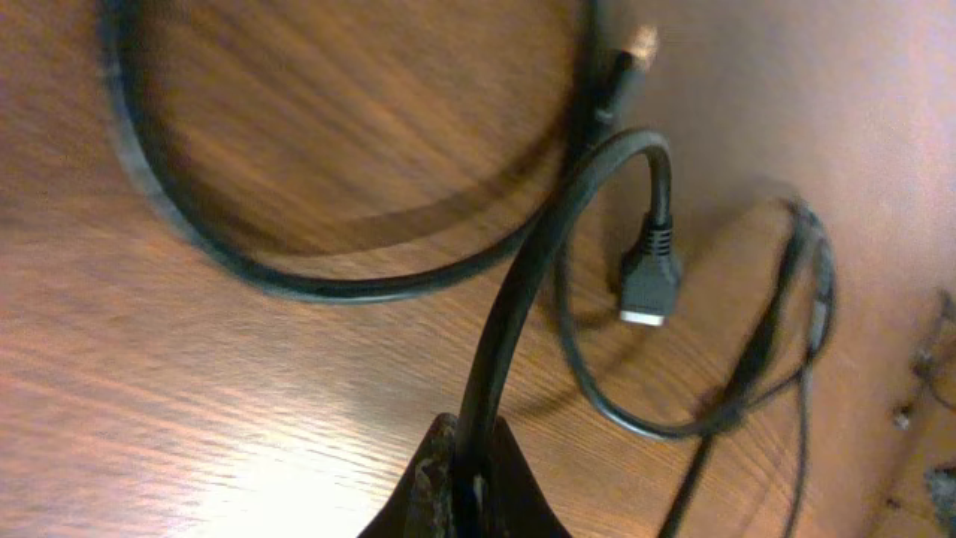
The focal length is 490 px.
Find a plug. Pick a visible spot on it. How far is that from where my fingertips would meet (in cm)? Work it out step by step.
Where the fingertips would meet: pixel (474, 442), depth: about 9.5 cm
Plug: pixel (649, 262), depth: about 17.7 cm
Ahead = object depth - fingertip depth = 17.7 - 9.5 = 8.2 cm
Right of the fingertips: about 6.3 cm
Down from the fingertips: about -3.7 cm
Straight-line distance = sqrt(ahead^2 + right^2 + down^2) = sqrt(8.2^2 + 6.3^2 + (-3.7)^2) = 11.0 cm
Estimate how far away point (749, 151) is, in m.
0.22
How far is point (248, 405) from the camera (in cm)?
11.3
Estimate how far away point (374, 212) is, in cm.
11.9
